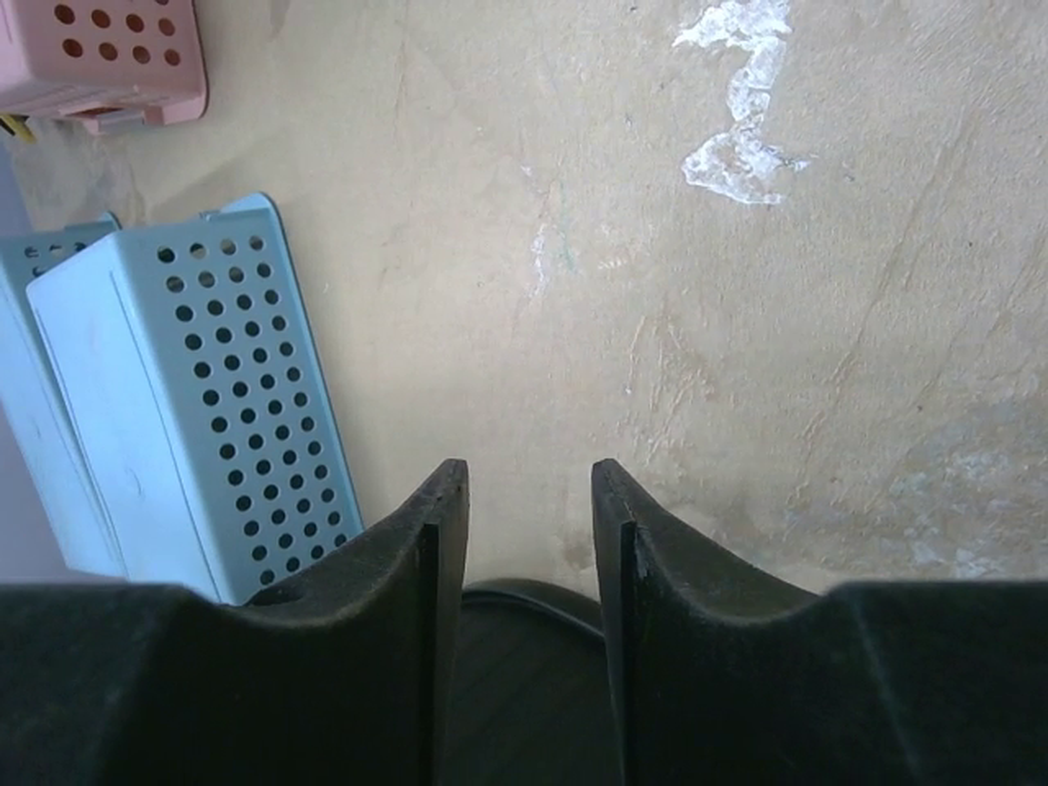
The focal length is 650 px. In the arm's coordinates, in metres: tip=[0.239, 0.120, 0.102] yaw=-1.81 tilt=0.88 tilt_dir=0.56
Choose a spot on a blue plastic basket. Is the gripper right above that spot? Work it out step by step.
Blue plastic basket: pixel (176, 328)
Spot straight below the gripper: (712, 382)
Gap right in the picture ≈ -0.252 m
Gap up in the picture ≈ -0.004 m
Picture right, in the arm's axes = (cos(yaw), sin(yaw)) = (cos(-1.81), sin(-1.81)) = (-0.237, -0.972)
Picture up, in the arm's axes = (-sin(yaw), cos(yaw)) = (0.972, -0.237)
Move = gap right * picture right + gap up * picture up = -0.252 * (-0.237, -0.972) + (-0.004) * (0.972, -0.237) = (0.056, 0.246) m
New position = tip + move = (0.239, 0.120) + (0.056, 0.246) = (0.295, 0.366) m
Length of the move = sqrt(0.056^2 + 0.246^2) = 0.252 m
Lined up (within 0.02 m)? 0.252 >= 0.02, so no
